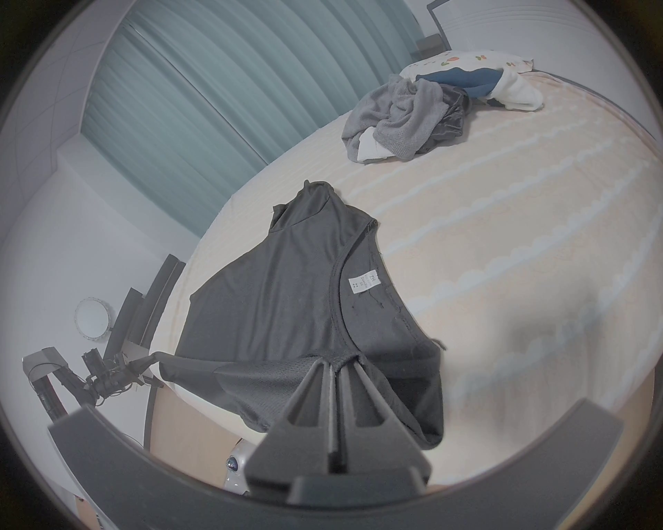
The camera is separated from point (272,112) by 113.3 centimetres.
Measured from the camera, point (487,228) is 14.6 centimetres away.
In the real scene, point (285,245) and point (416,272) are separated by 23.9 centimetres, point to point.
Weighing point (285,245) against point (241,149) for camera distance, the nearer is point (285,245).
